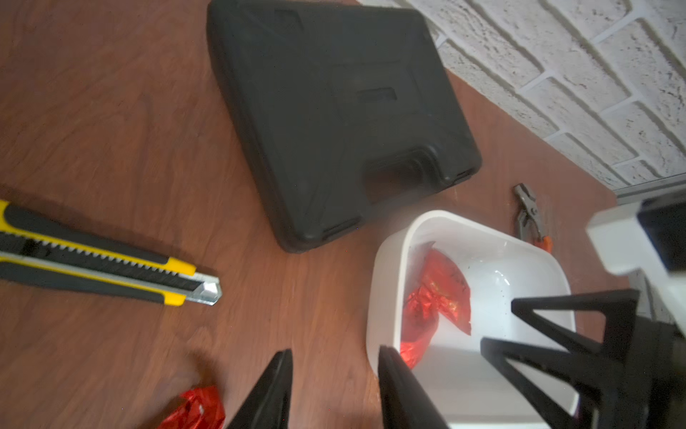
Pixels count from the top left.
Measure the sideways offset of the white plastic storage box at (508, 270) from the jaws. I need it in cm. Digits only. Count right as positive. +23
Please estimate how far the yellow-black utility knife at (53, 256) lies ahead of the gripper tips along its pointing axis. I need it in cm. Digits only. 6
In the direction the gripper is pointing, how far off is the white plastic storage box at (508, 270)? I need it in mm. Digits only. 199
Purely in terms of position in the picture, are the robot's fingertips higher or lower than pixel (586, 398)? higher
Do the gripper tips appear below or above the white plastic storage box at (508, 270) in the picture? below
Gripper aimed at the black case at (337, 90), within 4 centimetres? nope
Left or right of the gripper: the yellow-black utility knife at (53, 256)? left
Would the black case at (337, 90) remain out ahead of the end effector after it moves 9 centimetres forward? yep
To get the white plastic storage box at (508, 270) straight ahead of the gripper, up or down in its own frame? down
